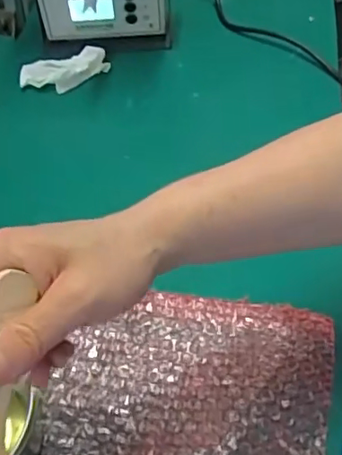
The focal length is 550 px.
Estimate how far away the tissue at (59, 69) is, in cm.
67.6
